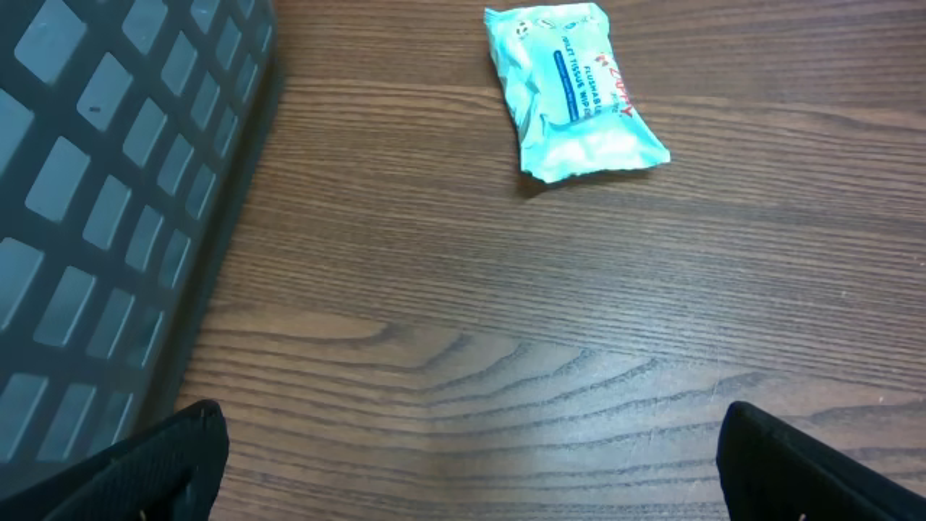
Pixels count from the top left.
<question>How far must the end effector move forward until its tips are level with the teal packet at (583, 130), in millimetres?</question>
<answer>185 millimetres</answer>
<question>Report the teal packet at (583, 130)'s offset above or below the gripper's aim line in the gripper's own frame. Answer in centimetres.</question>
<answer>Up by 2.5 centimetres</answer>
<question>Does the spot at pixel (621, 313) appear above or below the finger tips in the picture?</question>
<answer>Above</answer>
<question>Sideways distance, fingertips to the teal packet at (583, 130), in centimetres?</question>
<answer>Right by 6.3 centimetres</answer>
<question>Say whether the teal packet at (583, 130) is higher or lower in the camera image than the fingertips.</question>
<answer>Higher</answer>
